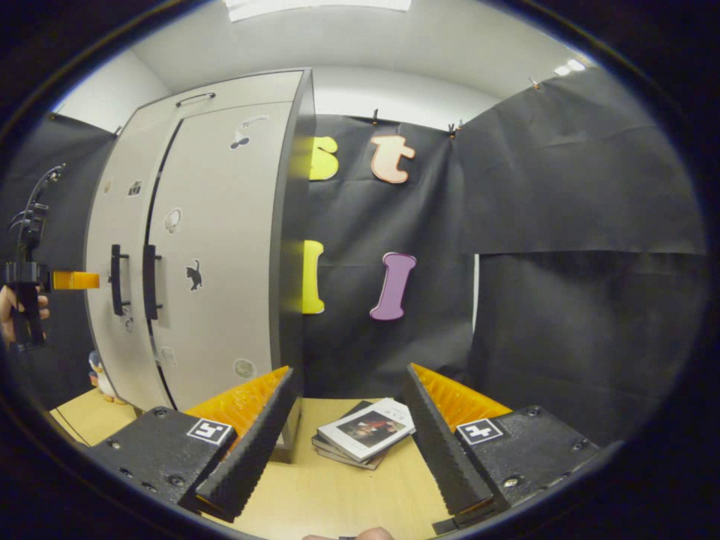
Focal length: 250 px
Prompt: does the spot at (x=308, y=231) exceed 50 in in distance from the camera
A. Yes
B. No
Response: B

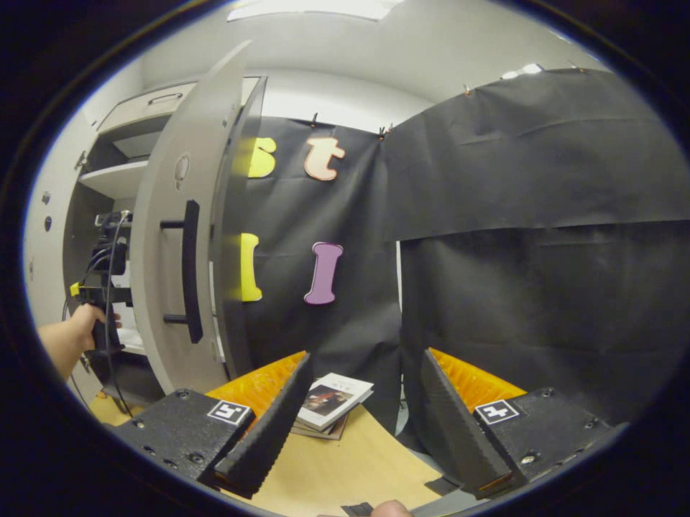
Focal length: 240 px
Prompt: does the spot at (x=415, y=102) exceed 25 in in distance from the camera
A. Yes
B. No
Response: A

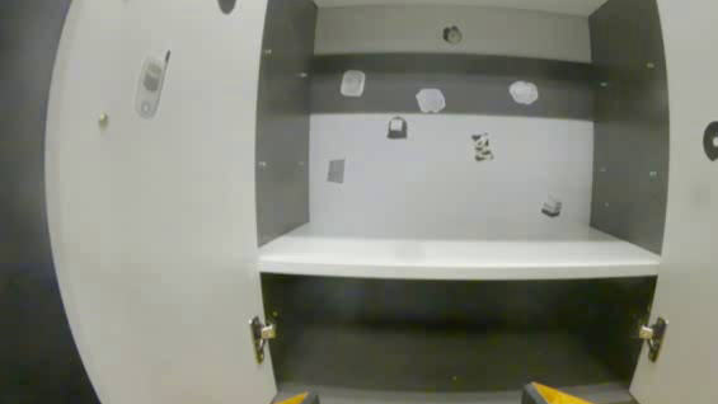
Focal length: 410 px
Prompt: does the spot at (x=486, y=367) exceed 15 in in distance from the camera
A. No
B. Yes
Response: B

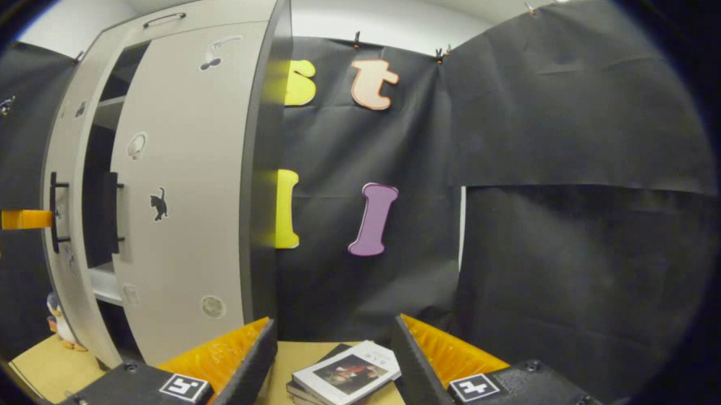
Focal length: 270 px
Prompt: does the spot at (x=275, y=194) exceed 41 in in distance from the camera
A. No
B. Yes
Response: A

